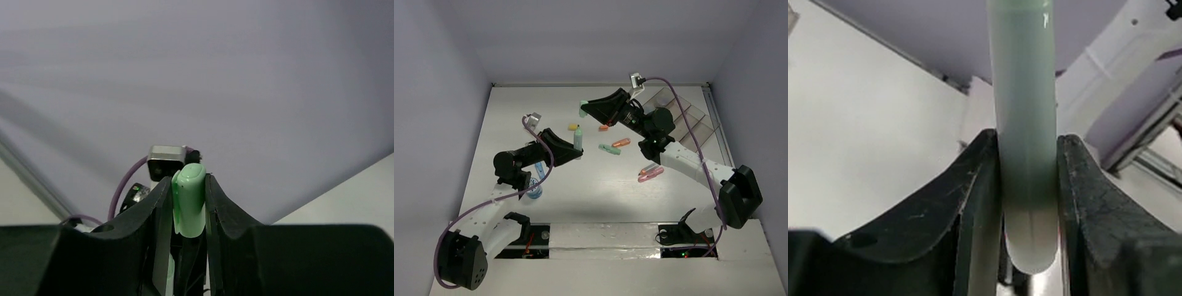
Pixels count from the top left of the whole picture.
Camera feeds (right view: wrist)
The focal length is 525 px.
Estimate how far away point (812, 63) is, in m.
0.65
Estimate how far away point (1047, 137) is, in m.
0.12
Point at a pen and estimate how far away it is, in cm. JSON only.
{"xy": [1020, 22], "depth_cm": 10.3}
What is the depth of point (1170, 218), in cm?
95.6
